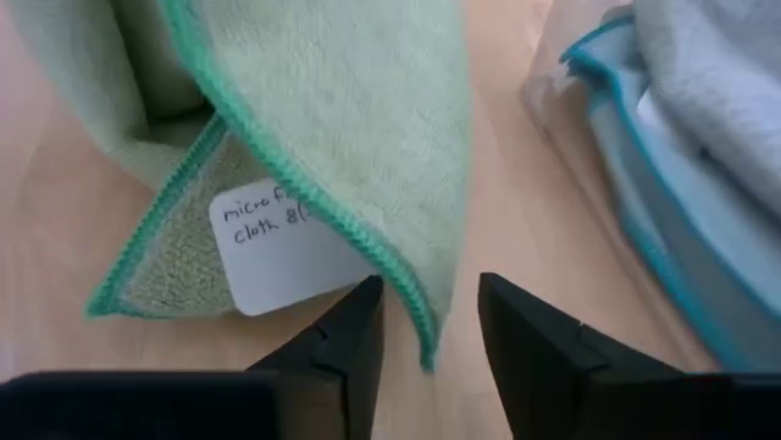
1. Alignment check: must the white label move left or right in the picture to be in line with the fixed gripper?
right
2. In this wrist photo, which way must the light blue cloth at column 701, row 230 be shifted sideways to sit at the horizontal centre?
left
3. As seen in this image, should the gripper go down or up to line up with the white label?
up
